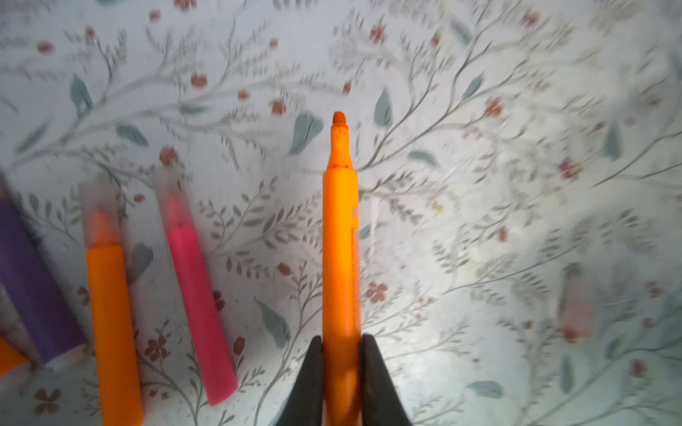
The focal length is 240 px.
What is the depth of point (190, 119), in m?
0.161
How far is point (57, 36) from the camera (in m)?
0.159
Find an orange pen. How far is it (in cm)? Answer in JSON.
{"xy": [339, 181], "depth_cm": 9.6}
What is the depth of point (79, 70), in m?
0.157
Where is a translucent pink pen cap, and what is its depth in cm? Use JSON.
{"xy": [176, 216], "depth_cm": 14.4}
